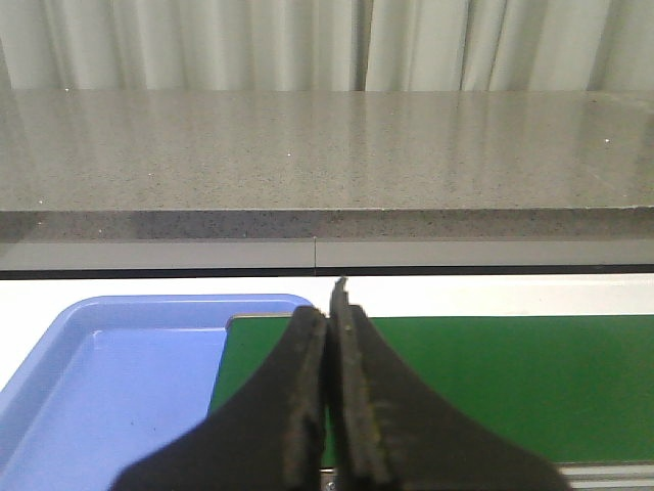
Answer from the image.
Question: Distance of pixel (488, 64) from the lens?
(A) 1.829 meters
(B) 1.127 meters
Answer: (B) 1.127 meters

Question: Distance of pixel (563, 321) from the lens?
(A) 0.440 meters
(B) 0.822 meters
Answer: (A) 0.440 meters

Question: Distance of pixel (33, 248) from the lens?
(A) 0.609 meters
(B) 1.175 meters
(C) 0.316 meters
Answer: (A) 0.609 meters

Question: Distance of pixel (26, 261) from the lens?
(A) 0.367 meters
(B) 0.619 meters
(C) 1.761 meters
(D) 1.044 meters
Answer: (B) 0.619 meters

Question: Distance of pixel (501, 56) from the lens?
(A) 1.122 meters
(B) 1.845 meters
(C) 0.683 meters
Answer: (A) 1.122 meters

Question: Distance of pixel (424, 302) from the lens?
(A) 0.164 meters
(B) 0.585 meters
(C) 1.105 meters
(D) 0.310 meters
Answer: (B) 0.585 meters

